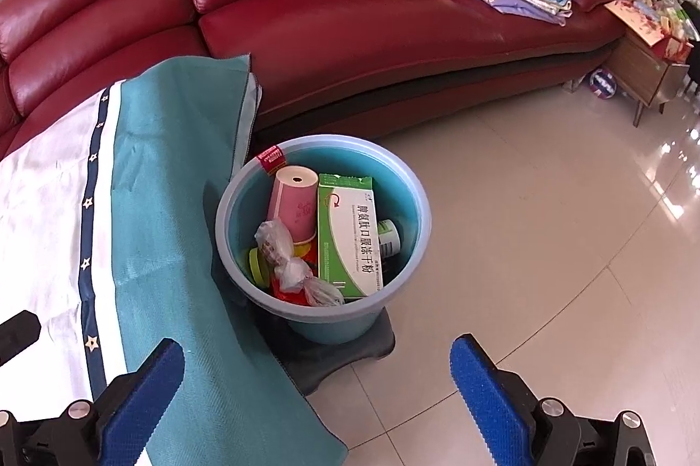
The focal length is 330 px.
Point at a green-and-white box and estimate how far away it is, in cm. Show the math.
Position in the image: (350, 255)
Edges: (317, 237), (377, 233)
Size in the image = √((377 - 317)² + (237 - 233)²) = 60 px
Real size ≈ 7.1 cm
Distance from the camera = focal length · real size / size in the image = 330 · 7.1 / 60 = 39.0 cm
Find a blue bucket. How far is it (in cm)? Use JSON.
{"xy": [400, 197], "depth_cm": 38.9}
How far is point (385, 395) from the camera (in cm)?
63.4
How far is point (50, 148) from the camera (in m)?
0.415
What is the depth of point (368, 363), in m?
0.672
